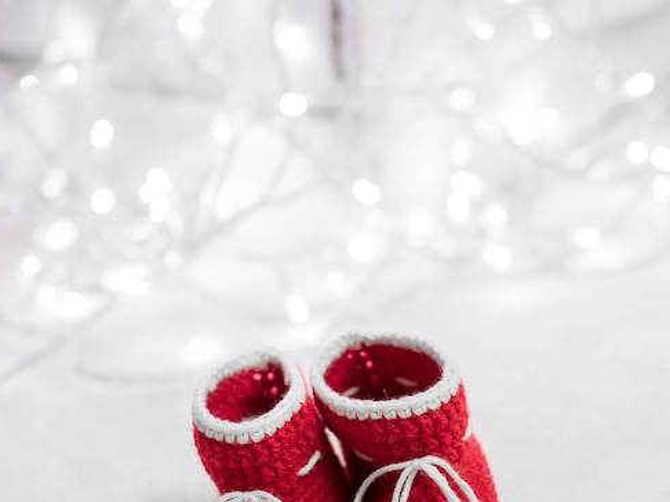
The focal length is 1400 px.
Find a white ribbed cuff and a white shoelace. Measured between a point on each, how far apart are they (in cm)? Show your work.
White ribbed cuff: at (388, 404), depth: about 45.8 cm
White shoelace: at (404, 493), depth: about 46.1 cm
Offset in the image plane: about 3.0 cm
Depth offset = 46.1 - 45.8 = 0.3 cm
Distance = sqrt(offset in the image plane^2 + depth offset^2) = sqrt(3.0^2 + 0.3^2) = 3.0 cm
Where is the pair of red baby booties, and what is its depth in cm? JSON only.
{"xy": [341, 497], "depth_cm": 49.0}
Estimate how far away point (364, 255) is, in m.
0.70
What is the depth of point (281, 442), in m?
0.46
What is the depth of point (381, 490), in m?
0.48
